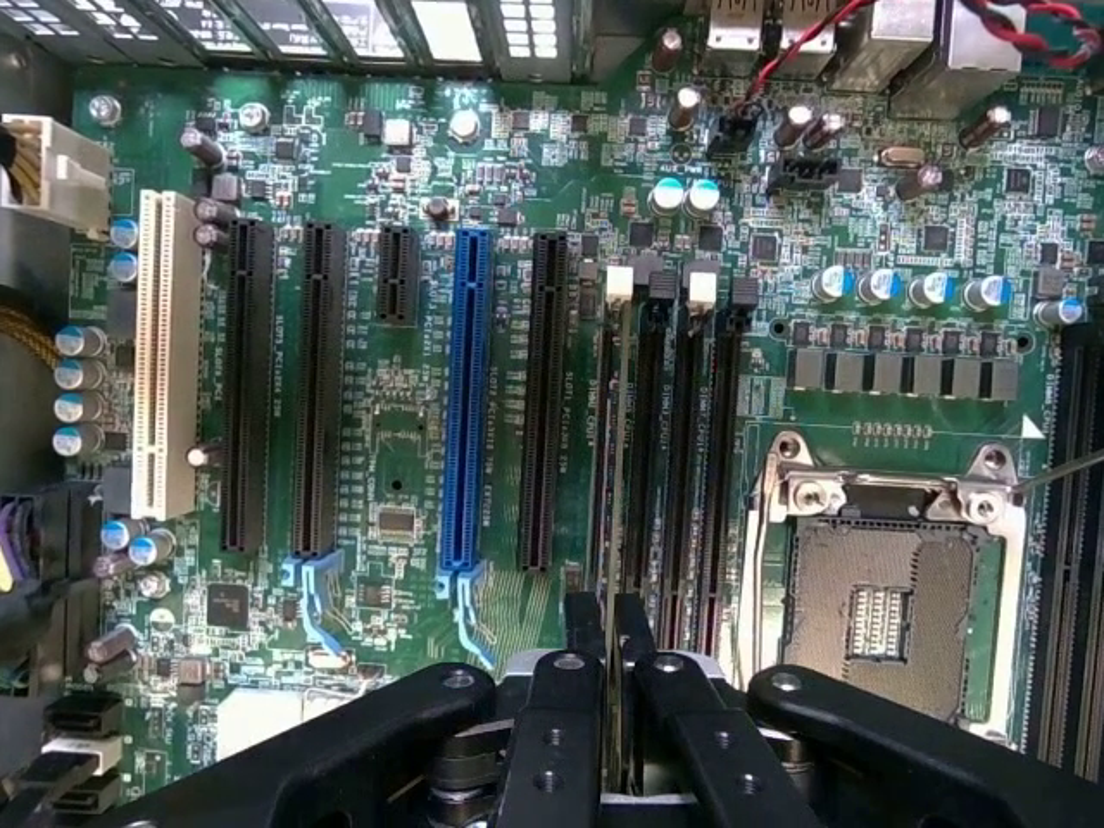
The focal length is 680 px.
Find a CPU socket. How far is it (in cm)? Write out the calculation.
Location: (880, 604)
Endpoints: (741, 571), (1019, 593)
Size in the image = sqrt((1019 - 741)^2 + (593 - 571)^2) = 279 px
Real size ≈ 7.7 cm
Distance from the camera = focal length * real size / size in the image = 680 * 7.7 / 279 = 18.8 cm
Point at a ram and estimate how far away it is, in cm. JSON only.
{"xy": [608, 518], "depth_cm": 18.6}
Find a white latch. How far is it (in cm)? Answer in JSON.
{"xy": [618, 285], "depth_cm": 16.8}
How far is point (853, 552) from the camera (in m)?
0.185
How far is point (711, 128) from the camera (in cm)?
18.1
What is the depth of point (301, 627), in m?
0.193
